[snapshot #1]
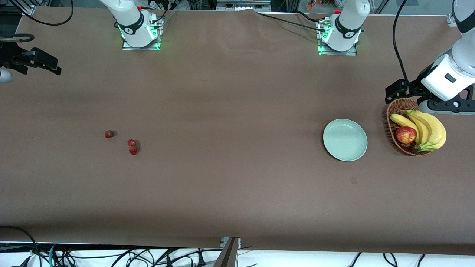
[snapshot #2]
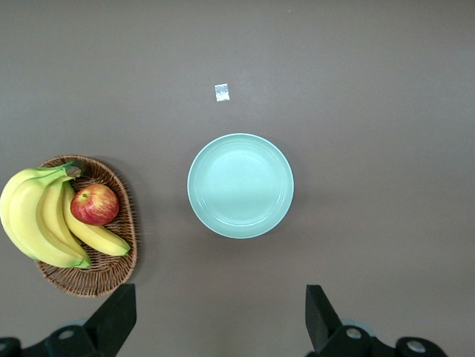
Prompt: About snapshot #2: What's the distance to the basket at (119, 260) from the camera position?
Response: around 566 millimeters

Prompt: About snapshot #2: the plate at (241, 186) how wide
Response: around 198 millimeters

